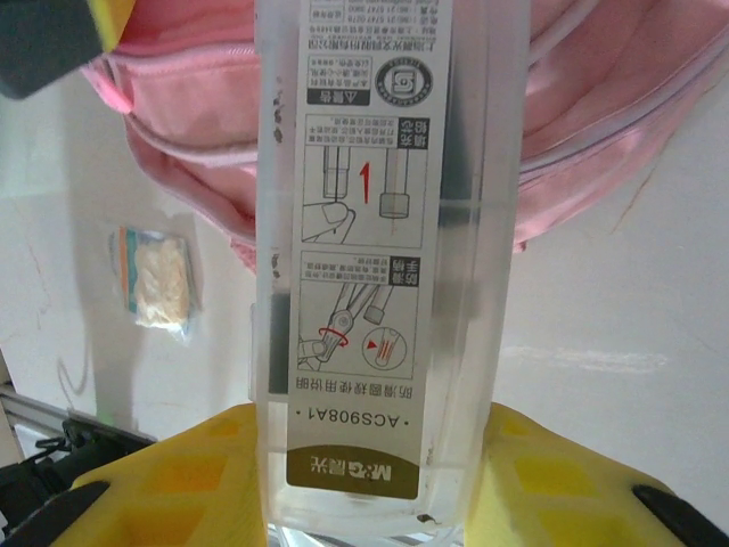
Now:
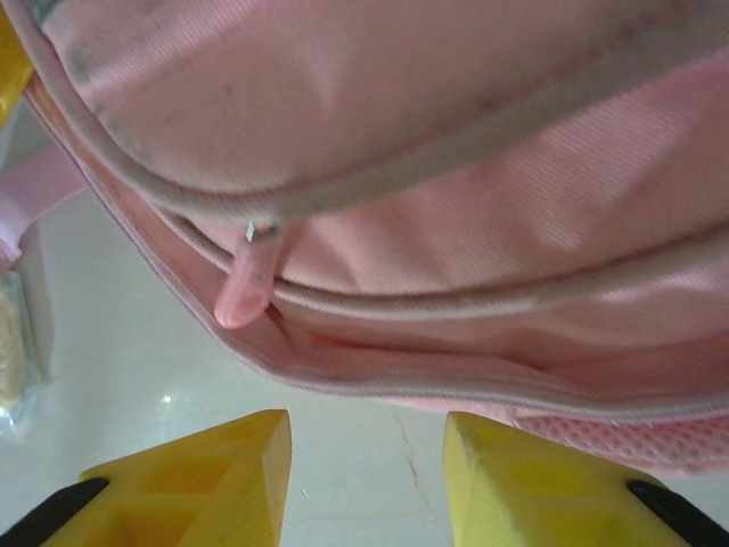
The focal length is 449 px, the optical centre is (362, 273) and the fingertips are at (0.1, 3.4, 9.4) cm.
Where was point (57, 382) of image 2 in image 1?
[206, 311]
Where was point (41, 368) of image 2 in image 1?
[198, 301]
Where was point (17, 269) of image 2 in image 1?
[184, 237]
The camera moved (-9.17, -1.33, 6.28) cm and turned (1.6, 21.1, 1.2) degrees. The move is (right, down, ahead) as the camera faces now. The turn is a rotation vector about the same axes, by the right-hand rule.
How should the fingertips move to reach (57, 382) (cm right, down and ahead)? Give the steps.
In image 1: (206, 311)
Lens distortion: small
Without the rotation = (206, 311) rotated by (-1.6, -21.1, -1.2) degrees = (-18, 340)
Disparity in x = -18 − 57 = -75 px
Pixels from centre = -18 − 362 = -380 px
Depth = (focal length × move right − pixels from centre × move ahead) ÷ disparity = (449 × (-9.17) − (-380) × 6.28) ÷ (-75) = (-4117.33 − (-2386.4)) ÷ (-75) = -1730.93 ÷ (-75) = 23.1 cm
Right of the camera ≈ -15.9 cm
Down from the camera ≈ 5.7 cm
Offset = (right, down, depth) − fingertips = (-15.9, 5.7, 23.1) − (0.1, 3.4, 9.4) = (-16.0, 2.3, 13.7) cm
If I closed now, would that point be between the fingertips? no
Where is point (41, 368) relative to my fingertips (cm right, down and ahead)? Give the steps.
In image 1: (198, 301)
Lens distortion: small
Without the rotation = (198, 301) rotated by (-1.6, -21.1, -1.2) degrees = (-30, 329)
Disparity in x = -30 − 41 = -71 px
Pixels from centre = -30 − 362 = -392 px
Depth = (focal length × move right − pixels from centre × move ahead) ÷ disparity = (449 × (-9.17) − (-392) × 6.28) ÷ (-71) = (-4117.33 − (-2461.76)) ÷ (-71) = -1655.57 ÷ (-71) = 23.3 cm
Right of the camera ≈ -16.8 cm
Down from the camera ≈ 5.0 cm
Offset = (right, down, depth) − fingertips = (-16.8, 5.0, 23.3) − (0.1, 3.4, 9.4) = (-16.9, 1.6, 13.9) cm
If I closed now, would that point be between the fingertips? no
